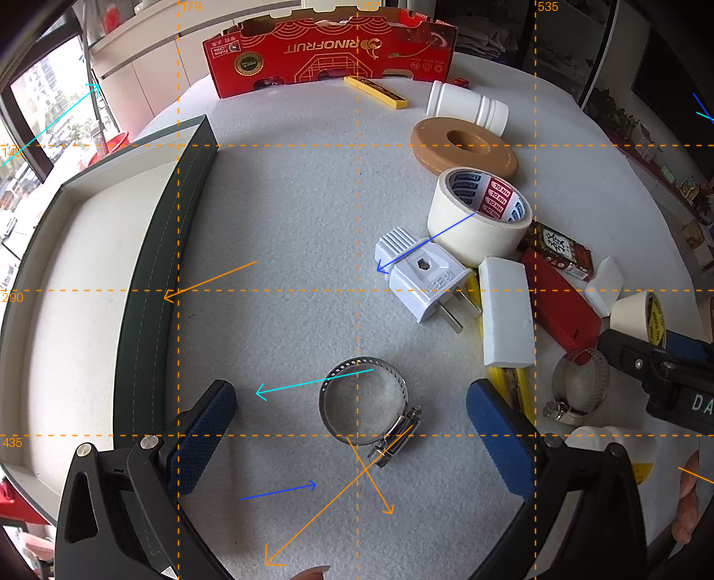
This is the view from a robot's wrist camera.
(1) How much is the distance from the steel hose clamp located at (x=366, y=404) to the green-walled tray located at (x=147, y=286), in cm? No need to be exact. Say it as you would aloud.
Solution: twelve centimetres
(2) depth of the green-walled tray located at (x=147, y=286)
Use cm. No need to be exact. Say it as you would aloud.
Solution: eleven centimetres
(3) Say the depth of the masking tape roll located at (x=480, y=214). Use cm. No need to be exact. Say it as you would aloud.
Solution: eleven centimetres
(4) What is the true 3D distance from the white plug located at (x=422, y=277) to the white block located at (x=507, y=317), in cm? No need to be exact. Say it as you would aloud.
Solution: four centimetres
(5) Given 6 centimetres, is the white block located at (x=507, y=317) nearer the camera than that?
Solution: no
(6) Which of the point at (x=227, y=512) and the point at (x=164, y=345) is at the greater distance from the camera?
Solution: the point at (x=164, y=345)
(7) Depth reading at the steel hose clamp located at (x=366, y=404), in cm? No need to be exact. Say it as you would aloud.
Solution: eleven centimetres
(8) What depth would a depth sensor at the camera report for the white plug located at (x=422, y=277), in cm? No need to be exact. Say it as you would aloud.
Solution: eleven centimetres
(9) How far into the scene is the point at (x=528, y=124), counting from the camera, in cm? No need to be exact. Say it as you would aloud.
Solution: twenty-two centimetres
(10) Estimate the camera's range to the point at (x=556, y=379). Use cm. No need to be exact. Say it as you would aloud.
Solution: ten centimetres
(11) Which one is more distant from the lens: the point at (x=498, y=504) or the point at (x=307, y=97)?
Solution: the point at (x=307, y=97)
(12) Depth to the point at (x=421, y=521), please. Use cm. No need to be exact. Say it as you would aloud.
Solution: nine centimetres
